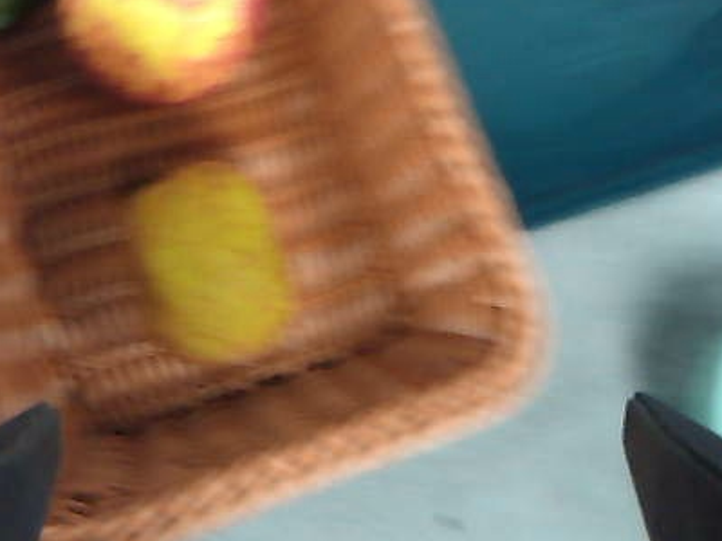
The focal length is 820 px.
- What's the z-distance of the spot at (204, 392) from the camera? Give it in inches. Just the number.
= 12.1
- Calculate the distance from the spot at (719, 482) to the spot at (166, 312). Give it in inches. Just the number.
= 8.0
- What's the camera's distance to the spot at (569, 74)? Give it in inches. Just the number.
= 15.0
- Calculate the distance from the spot at (166, 518) to the spot at (204, 392). Give it in inches. Just the number.
= 2.7
- What is the depth value of the spot at (166, 518)? Give it in inches. Just the number.
= 9.6
- Determine the distance from the spot at (569, 74) to the spot at (547, 390). Give it in inches. Just the number.
= 5.8
- Is the spot at (547, 390) or is the spot at (125, 525) the farther one from the camera?
= spot at (547, 390)
